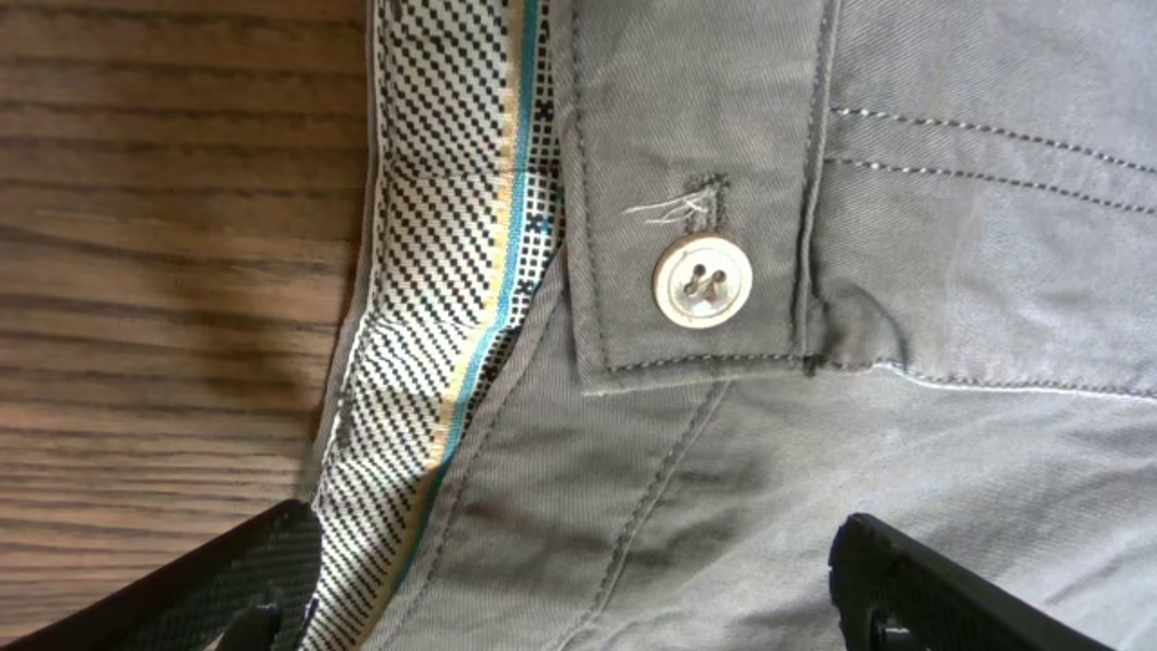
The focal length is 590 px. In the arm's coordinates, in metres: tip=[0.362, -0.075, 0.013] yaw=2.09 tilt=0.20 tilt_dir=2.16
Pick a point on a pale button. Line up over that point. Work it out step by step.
Pale button: at (704, 286)
Spot straight below the gripper: (556, 458)
Gap right in the image ≈ 0.026 m
Gap up in the image ≈ 0.035 m
Image right, in the arm's axes = (cos(yaw), sin(yaw)) = (cos(2.09), sin(2.09)) = (-0.496, 0.868)
Image up, in the arm's axes = (-sin(yaw), cos(yaw)) = (-0.868, -0.496)
Move = gap right × image right + gap up × image up = 0.026 × (-0.496, 0.868) + 0.035 × (-0.868, -0.496) = (-0.043, 0.005) m
Goal = tip + move = (0.362, -0.075) + (-0.043, 0.005) = (0.319, -0.070) m
Length of the move = √((-0.043)² + 0.005²) = 0.043 m
Already lined up (within 0.02 m)? 0.043 ≥ 0.02, so no
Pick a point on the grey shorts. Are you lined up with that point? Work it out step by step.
Grey shorts: at (940, 272)
Spot straight below the gripper: (556, 458)
Gap right in the image ≈ 0.072 m
Gap up in the image ≈ 0.035 m
Image right, in the arm's axes = (cos(yaw), sin(yaw)) = (cos(2.09), sin(2.09)) = (-0.496, 0.868)
Image up, in the arm's axes = (-sin(yaw), cos(yaw)) = (-0.868, -0.496)
Move = gap right × image right + gap up × image up = 0.072 × (-0.496, 0.868) + 0.035 × (-0.868, -0.496) = (-0.066, 0.045) m
Goal = tip + move = (0.362, -0.075) + (-0.066, 0.045) = (0.296, -0.030) m
Length of the move = √((-0.066)² + 0.045²) = 0.080 m
Lined up (within 0.02 m)? 0.080 ≥ 0.02, so no
